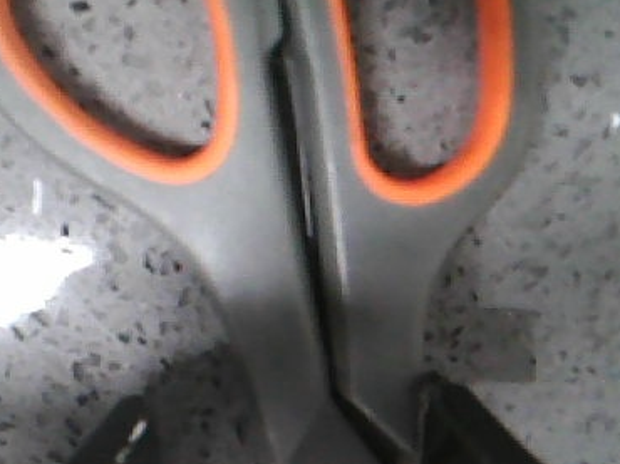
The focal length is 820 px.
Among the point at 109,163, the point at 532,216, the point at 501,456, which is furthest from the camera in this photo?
the point at 532,216

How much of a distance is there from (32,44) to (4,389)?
54mm

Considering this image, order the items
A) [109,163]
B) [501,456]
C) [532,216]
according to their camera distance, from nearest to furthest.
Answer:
1. [501,456]
2. [109,163]
3. [532,216]

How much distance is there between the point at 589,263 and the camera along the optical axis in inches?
5.49

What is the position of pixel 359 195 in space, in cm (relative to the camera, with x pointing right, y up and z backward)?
(0.7, 0.5, -12.2)

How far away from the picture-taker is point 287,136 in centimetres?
12.4

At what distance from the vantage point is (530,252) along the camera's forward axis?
5.43 inches

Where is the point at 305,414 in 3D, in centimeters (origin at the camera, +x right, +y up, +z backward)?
(-0.1, -2.8, -12.7)

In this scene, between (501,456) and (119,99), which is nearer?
(501,456)

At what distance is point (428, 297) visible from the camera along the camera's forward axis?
12.8 cm

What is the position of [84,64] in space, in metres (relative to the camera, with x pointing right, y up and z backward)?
(-0.034, 0.025, -0.123)

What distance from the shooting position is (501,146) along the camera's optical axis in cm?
12.2

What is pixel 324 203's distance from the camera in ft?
0.400

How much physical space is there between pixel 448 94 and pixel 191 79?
40 millimetres

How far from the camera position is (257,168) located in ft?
0.393

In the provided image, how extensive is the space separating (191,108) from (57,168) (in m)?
0.023

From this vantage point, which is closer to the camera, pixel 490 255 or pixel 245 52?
pixel 245 52

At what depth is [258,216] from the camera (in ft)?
0.397

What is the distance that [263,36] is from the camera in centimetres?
11.8

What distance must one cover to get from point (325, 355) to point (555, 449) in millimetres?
46

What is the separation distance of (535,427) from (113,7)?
0.098 m

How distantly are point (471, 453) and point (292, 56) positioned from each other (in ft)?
0.200
